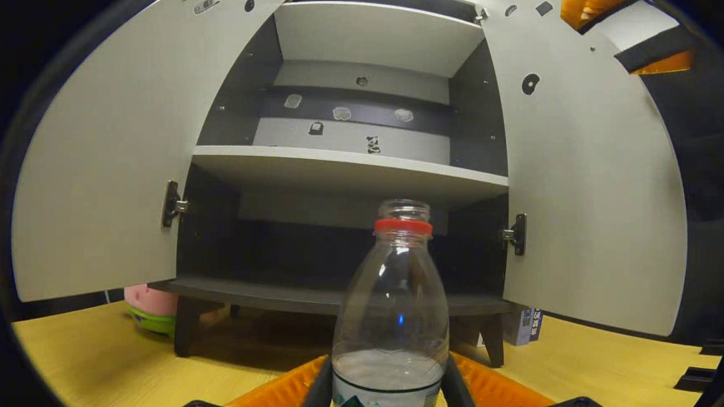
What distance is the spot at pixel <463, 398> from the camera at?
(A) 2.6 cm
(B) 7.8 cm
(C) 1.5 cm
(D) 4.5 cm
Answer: (B)
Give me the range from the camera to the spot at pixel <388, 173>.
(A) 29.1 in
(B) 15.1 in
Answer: (B)
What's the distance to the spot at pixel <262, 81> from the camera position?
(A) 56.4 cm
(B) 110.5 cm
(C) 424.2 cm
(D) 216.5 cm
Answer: (A)
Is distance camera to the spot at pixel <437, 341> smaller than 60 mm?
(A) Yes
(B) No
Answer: (B)
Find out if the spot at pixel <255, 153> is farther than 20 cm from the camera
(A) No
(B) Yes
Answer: (B)
